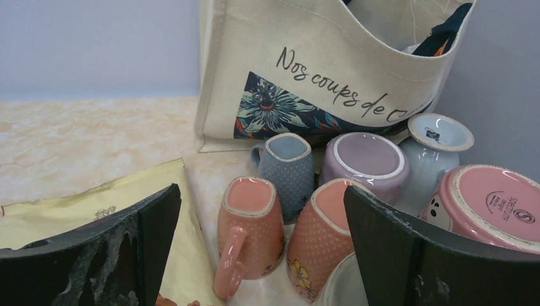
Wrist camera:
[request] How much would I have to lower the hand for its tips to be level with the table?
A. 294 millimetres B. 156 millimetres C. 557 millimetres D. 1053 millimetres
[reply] B
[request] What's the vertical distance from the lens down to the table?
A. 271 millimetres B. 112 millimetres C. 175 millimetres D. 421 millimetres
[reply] A
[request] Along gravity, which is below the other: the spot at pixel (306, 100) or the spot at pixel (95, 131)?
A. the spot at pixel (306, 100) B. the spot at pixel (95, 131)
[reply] B
